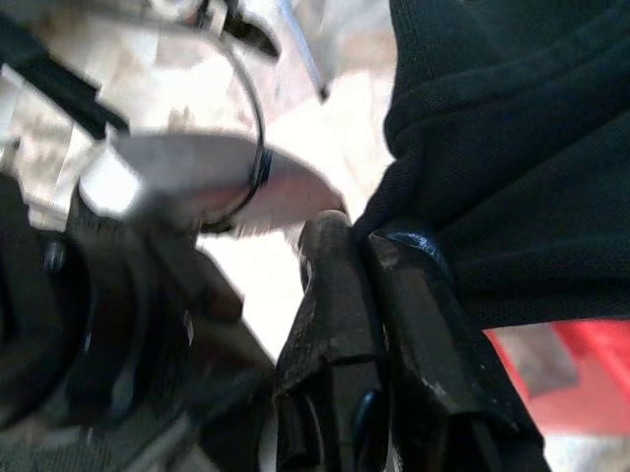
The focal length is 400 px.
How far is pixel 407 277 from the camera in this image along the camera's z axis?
2.62 inches

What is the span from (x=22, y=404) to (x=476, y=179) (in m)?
0.135

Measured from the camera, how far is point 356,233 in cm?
9.9

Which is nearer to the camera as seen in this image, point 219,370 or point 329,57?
point 219,370

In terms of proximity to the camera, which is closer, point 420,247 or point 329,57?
point 420,247

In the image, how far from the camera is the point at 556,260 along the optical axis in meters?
0.075

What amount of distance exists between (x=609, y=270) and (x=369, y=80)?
0.996m

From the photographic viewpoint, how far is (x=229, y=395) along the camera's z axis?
0.119m

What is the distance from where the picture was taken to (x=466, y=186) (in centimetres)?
9.3

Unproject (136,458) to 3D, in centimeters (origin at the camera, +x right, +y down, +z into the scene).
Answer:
(-4.9, 6.3, 10.9)

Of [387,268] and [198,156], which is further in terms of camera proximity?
[198,156]

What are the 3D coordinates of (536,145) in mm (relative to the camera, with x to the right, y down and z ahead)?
(53, -20, 93)

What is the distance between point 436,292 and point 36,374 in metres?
0.090

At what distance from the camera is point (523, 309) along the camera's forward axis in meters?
0.079

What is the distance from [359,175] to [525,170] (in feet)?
2.764

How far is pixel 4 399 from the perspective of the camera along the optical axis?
0.109 meters

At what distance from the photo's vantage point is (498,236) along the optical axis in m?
0.086

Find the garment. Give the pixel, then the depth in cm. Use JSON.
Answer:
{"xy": [512, 147], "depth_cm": 9.3}
